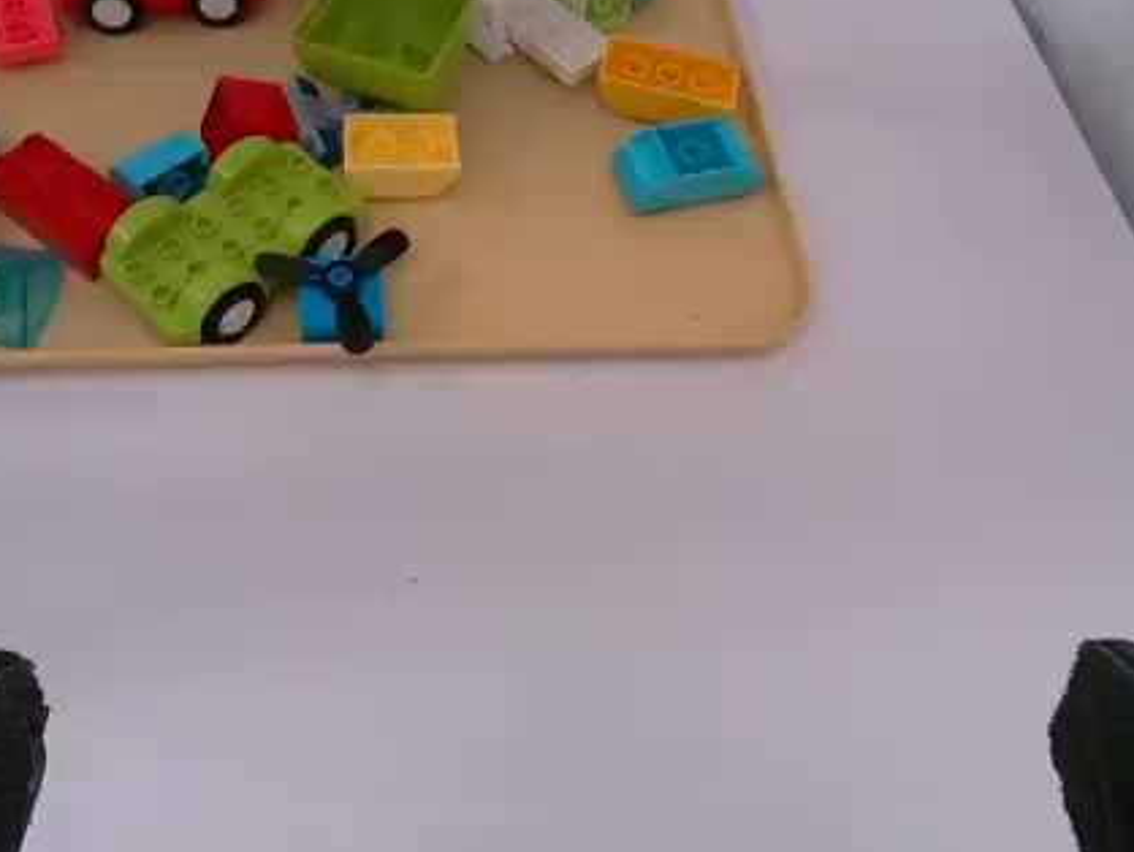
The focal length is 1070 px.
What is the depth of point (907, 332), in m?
0.460
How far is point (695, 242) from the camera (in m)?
0.472
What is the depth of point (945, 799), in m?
0.349
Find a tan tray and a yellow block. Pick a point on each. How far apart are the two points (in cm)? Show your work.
Tan tray: at (533, 264), depth ~ 45.5 cm
Yellow block: at (400, 156), depth ~ 45.3 cm
Offset across the image ~ 7.3 cm
Depth offset = 45.5 - 45.3 = 0.2 cm
Total distance = sqrt(offset across the image**2 + depth offset**2) = sqrt(7.3**2 + 0.2**2) = 7.3 cm
